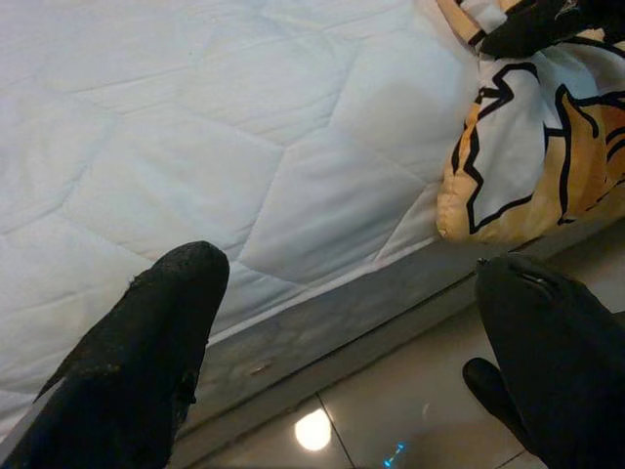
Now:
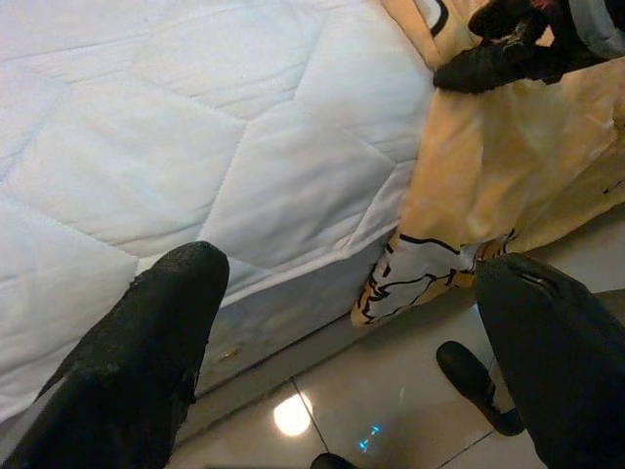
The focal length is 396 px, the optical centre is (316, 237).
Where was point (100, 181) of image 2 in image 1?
[149, 204]
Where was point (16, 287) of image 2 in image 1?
[74, 303]
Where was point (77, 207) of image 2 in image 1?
[129, 229]
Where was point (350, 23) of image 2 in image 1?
[381, 53]
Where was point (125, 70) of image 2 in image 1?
[172, 101]
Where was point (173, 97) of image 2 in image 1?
[216, 125]
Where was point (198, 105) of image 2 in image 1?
[239, 132]
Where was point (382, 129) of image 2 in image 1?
[413, 152]
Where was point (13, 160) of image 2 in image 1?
[72, 186]
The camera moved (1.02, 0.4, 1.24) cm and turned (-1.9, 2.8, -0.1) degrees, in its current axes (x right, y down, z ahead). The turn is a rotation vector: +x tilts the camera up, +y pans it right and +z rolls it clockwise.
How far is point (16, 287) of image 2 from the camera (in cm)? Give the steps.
Match in image 1: (74, 303)
Lens distortion: small
Corrected for the turn = (74, 303) rotated by (1.9, -2.8, 0.1) degrees = (48, 291)
Parallax in x = 48 − 16 = 32 px
Pixels from centre = 48 − 316 = -268 px
Depth = (focal length × move right − pixels from centre × move ahead) ÷ parallax = (396 × 1.02 − (-268) × 1.24) ÷ 32 = (403.92 − (-332.32)) ÷ 32 = 736.24 ÷ 32 = 23.0 cm
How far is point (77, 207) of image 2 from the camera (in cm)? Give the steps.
Match in image 1: (129, 229)
Lens distortion: small
Corrected for the turn = (129, 229) rotated by (1.9, -2.8, 0.1) degrees = (105, 215)
Parallax in x = 105 − 77 = 28 px
Pixels from centre = 105 − 316 = -211 px
Depth = (focal length × move right − pixels from centre × move ahead) ÷ parallax = (396 × 1.02 − (-211) × 1.24) ÷ 28 = (403.92 − (-261.64)) ÷ 28 = 665.56 ÷ 28 = 23.8 cm
